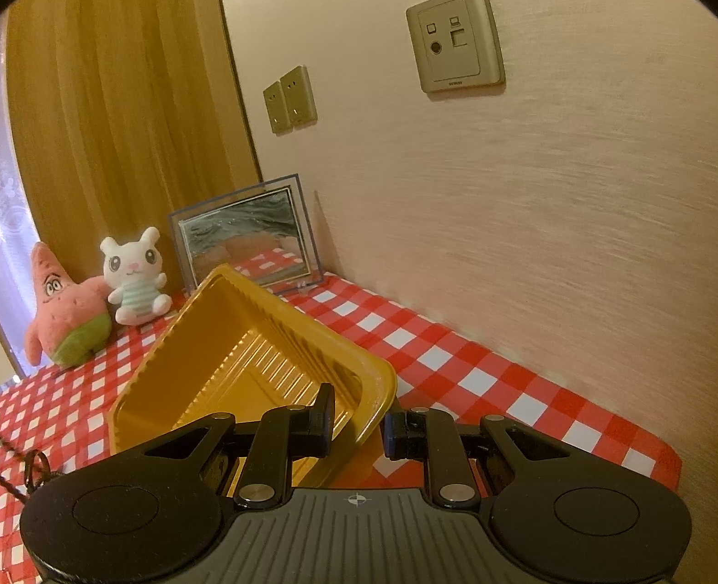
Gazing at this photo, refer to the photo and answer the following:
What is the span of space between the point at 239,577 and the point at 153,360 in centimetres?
33.1

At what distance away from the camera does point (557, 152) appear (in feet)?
0.639

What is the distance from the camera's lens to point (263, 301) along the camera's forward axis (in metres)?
0.235

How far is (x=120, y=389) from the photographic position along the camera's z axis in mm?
399

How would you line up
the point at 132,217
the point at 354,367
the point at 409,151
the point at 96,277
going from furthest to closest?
the point at 132,217 → the point at 96,277 → the point at 409,151 → the point at 354,367

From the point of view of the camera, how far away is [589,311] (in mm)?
219

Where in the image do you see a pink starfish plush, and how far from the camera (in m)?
(60,316), 0.438 m

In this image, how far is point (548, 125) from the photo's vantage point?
191 millimetres

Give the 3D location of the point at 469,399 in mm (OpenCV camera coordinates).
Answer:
(98, 94, 283)

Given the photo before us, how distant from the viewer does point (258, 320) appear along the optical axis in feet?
1.052

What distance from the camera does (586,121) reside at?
16.5 centimetres

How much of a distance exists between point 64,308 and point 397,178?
59.4 centimetres

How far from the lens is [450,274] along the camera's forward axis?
348mm

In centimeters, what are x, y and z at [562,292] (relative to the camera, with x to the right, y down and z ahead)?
(16.0, -0.1, 23.7)

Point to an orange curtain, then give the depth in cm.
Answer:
(120, 124), 50.5 cm

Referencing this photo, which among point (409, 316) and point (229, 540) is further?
point (409, 316)

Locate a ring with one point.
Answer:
(35, 467)

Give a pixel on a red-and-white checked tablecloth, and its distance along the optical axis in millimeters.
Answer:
(472, 375), 307 millimeters

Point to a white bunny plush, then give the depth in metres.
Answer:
(136,284), 0.537 metres

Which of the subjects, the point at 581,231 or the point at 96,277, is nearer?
the point at 581,231

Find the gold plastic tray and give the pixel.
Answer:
(248, 362)

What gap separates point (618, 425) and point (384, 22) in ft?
1.375

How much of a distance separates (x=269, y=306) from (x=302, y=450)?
5.93 inches
